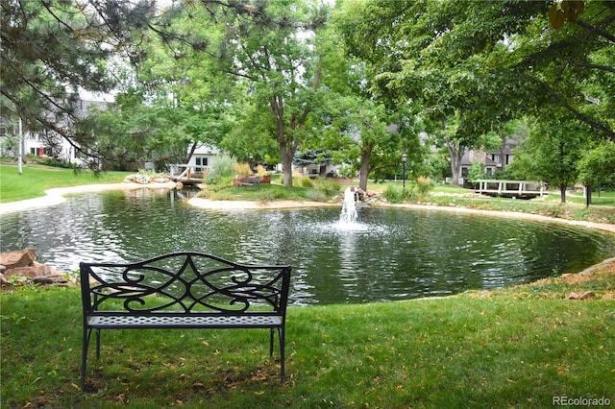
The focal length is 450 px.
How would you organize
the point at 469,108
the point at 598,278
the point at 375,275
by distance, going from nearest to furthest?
the point at 469,108 → the point at 598,278 → the point at 375,275

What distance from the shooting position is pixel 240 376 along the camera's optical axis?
11.6 feet

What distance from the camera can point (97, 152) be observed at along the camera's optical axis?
199 inches

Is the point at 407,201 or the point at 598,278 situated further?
the point at 407,201

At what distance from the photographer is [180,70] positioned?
49.4 feet

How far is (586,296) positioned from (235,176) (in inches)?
938

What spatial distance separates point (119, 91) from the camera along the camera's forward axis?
5.84m

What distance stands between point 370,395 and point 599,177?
56.5ft

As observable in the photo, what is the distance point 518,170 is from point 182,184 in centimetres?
2529

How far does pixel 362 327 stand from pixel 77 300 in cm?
330

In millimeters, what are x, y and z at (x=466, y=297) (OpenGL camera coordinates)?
(2447, -1427, -6977)

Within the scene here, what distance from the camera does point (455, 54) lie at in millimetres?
7137

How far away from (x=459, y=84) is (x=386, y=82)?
6.44ft

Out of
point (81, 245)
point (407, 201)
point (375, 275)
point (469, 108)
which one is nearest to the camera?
point (469, 108)

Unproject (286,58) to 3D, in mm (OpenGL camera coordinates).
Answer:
(-1185, 8404, -26000)

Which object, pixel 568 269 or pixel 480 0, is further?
pixel 568 269

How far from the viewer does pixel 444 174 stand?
148 feet

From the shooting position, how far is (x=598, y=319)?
4762mm

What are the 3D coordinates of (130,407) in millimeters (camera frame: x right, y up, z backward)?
(-1176, -1348, -3008)

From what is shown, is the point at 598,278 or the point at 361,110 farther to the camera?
the point at 361,110

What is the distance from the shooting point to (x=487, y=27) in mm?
6156

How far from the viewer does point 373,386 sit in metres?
3.34

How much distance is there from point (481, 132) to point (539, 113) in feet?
7.12
